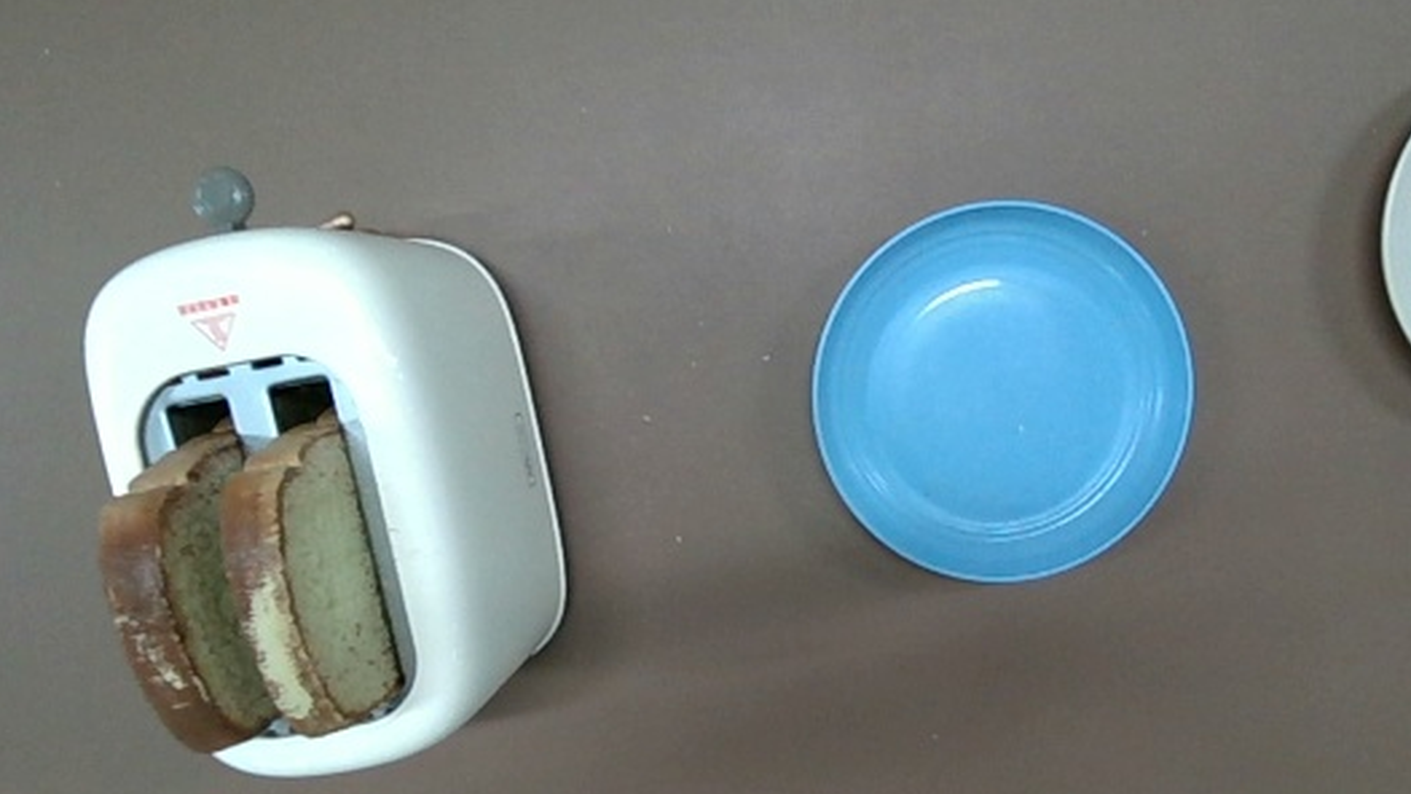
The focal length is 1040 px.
To remove the blue plate at [1004, 358] from the shot by discarding one half, right or left, which half goes?
Options: right | left
Answer: right
If this photo were rotated 180 degrees, would the blue plate at [1004, 358] end up right of centre?
Options: no | yes
Answer: no
